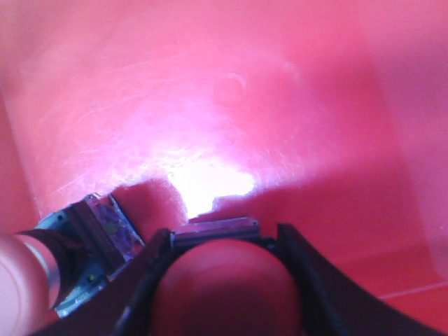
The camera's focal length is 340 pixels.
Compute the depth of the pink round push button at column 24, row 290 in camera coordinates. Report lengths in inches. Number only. 3.8
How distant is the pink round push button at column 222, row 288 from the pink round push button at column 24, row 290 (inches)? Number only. 2.2
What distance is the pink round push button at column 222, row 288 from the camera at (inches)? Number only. 3.4
